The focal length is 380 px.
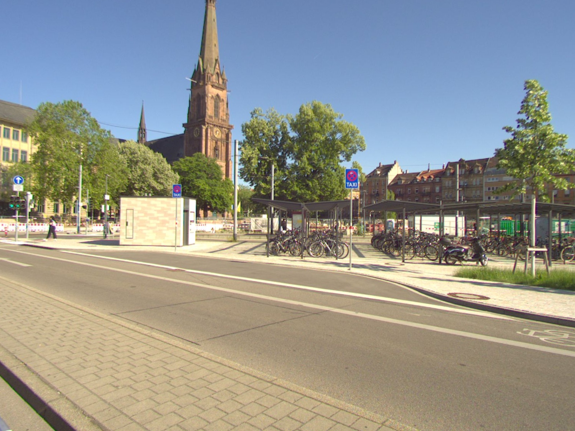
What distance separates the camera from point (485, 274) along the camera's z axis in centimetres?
1172

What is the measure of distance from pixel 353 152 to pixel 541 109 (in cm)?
5015

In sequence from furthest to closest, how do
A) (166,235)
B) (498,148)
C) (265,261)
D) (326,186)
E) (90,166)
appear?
1. (90,166)
2. (326,186)
3. (166,235)
4. (265,261)
5. (498,148)

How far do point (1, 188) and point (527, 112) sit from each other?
84.0 meters

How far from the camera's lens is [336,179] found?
2355 inches

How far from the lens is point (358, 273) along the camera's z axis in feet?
37.9

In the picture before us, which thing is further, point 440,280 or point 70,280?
point 440,280

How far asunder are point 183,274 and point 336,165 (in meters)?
54.5

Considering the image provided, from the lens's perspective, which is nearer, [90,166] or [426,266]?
[426,266]

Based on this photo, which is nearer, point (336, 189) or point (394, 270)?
point (394, 270)

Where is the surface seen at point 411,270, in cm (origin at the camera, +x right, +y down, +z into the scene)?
(435, 189, 1367)

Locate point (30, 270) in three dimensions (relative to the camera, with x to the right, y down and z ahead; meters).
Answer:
(-7.59, 1.58, 11.11)

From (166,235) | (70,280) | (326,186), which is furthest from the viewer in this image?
(326,186)

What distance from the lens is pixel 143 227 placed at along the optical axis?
22.1 meters

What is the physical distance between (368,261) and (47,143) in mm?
63098

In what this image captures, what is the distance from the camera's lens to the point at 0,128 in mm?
69661

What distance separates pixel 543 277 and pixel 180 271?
10.5m

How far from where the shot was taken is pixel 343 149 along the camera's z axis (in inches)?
2313

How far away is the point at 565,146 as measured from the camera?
10.9m

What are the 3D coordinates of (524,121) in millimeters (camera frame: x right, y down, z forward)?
(7284, -2809, 11962)

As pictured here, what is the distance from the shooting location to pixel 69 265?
12.8 meters

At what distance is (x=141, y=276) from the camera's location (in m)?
10.7

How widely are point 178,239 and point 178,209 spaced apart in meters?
1.70
